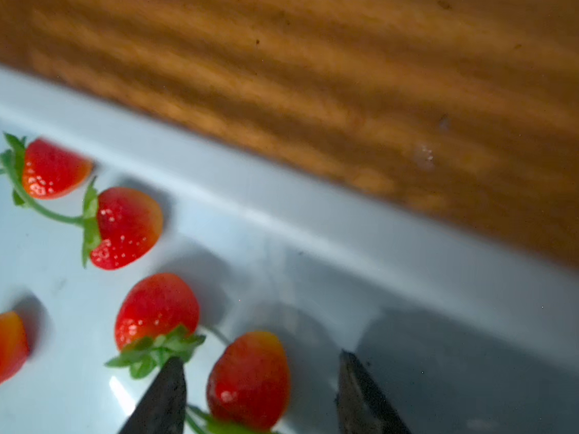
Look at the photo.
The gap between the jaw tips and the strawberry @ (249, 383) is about 0.4cm.
